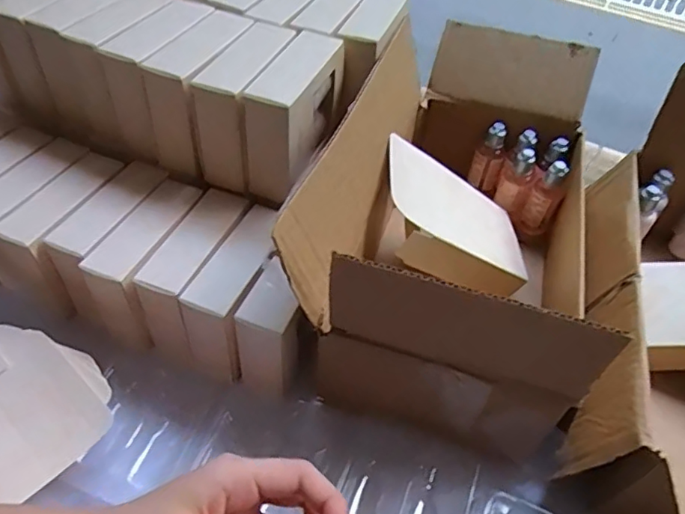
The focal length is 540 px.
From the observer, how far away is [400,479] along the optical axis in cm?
36.8

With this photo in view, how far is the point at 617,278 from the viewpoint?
41.8cm

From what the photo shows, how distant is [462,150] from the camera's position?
1.844 ft

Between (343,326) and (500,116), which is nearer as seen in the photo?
(343,326)

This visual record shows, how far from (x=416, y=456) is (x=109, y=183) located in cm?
31.0

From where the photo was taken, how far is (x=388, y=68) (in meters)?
0.450

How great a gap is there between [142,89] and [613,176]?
422mm

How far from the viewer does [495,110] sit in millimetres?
534

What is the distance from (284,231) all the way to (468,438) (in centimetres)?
18.9

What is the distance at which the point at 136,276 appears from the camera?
0.366m

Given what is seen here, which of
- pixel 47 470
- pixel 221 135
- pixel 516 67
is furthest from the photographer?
pixel 516 67

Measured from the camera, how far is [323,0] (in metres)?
0.475

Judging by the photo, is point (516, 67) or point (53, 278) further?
point (516, 67)

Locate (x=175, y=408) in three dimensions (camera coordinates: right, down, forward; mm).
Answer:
(-119, 108, 387)

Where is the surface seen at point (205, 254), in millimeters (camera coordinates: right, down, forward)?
(-98, -2, 388)

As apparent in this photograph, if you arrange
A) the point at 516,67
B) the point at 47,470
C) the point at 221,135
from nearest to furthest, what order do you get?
the point at 47,470 → the point at 221,135 → the point at 516,67

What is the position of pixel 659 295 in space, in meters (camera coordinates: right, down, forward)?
(0.266, 0.032, 0.454)

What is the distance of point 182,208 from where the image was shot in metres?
0.416

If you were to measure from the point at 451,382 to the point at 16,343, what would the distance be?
0.302m

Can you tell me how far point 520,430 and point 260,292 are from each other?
0.636ft

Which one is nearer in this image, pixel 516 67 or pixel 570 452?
pixel 570 452

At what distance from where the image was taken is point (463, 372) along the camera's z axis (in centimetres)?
33.5

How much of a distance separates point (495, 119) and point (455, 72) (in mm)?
61
